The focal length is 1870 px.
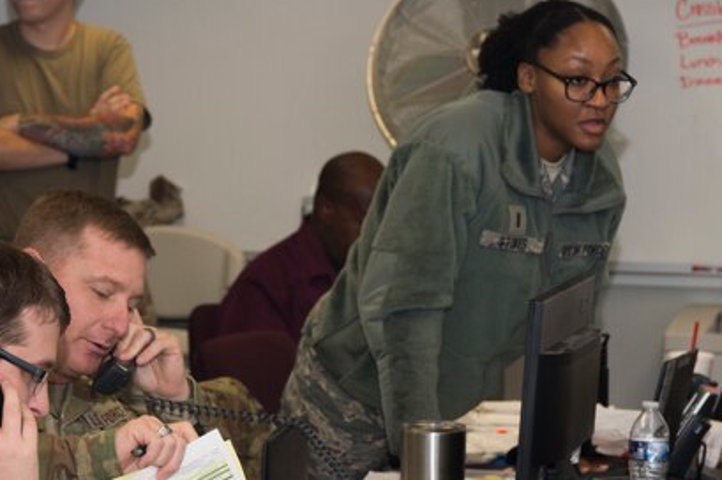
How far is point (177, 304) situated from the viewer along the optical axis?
590cm

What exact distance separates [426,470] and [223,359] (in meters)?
1.54

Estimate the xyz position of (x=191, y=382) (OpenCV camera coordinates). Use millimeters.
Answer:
(-300, 252, 3299)

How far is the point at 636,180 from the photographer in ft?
19.6

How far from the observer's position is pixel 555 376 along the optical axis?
2798 millimetres

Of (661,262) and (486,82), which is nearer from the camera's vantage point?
(486,82)

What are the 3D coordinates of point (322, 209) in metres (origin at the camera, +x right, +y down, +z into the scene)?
(-0.11, -0.09, 5.36)

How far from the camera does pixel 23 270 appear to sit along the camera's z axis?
7.11 ft

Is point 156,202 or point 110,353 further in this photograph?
point 156,202

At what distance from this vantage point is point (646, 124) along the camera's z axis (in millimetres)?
5932

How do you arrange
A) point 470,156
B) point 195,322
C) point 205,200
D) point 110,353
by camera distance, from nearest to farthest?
point 110,353
point 470,156
point 195,322
point 205,200

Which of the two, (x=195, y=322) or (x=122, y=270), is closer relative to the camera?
(x=122, y=270)

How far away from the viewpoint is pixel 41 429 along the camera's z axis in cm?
293

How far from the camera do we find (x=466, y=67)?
5.55 meters

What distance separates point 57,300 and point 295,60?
13.2ft

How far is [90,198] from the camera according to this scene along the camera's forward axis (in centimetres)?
306

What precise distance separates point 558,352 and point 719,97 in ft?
10.7

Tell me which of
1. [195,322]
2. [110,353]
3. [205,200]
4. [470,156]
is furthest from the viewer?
[205,200]

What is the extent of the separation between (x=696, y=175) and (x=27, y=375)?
160 inches

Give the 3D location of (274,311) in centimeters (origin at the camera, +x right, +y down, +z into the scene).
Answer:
(-24, 20, 516)

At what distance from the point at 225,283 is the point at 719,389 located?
2.06 m

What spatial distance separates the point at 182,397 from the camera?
321 cm

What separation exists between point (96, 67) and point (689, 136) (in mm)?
1851
